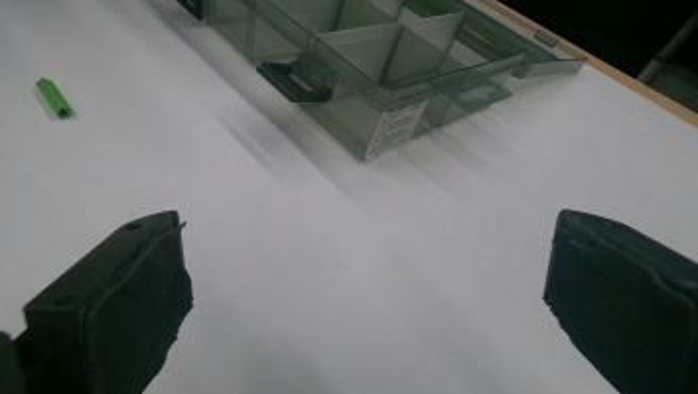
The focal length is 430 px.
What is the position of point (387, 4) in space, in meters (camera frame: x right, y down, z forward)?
(0.026, -0.131, 0.295)

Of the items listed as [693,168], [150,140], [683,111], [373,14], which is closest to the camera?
[150,140]

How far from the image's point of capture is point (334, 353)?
140mm

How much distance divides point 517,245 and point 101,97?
0.205 meters

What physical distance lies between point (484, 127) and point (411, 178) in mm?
82

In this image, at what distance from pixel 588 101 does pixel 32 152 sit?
14.11 inches

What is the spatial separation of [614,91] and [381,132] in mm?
266

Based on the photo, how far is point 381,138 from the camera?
8.09 inches

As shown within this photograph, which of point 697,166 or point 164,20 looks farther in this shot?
point 697,166

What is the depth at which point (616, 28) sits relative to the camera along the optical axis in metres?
1.526

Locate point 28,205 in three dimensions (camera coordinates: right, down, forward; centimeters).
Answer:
(-11.4, 0.3, 14.5)

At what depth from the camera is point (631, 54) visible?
1.497 m

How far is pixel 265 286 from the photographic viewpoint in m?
0.150

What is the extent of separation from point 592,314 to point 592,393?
0.326ft

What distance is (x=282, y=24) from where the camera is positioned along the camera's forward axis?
208 mm

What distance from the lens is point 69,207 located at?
0.150 metres

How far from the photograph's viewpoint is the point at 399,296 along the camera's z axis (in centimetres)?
16.3

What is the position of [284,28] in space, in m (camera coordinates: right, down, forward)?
(-0.031, -0.082, 0.207)

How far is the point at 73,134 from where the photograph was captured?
0.570 ft

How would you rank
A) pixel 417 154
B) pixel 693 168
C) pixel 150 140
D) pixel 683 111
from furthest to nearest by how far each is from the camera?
pixel 683 111, pixel 693 168, pixel 417 154, pixel 150 140

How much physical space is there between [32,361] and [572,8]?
191.8 cm

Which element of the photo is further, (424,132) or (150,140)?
(424,132)

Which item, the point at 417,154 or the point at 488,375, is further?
the point at 417,154
